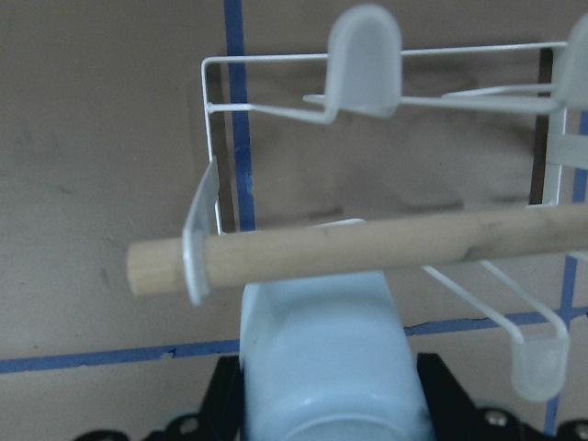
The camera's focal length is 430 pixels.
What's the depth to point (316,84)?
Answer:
261mm.
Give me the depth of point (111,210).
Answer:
266mm.
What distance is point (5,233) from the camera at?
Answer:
261mm.
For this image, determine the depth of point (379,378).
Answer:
137mm.
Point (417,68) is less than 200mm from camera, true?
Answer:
No.
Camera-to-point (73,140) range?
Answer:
253mm.
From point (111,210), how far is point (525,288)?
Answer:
295mm.
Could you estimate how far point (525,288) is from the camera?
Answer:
317mm.
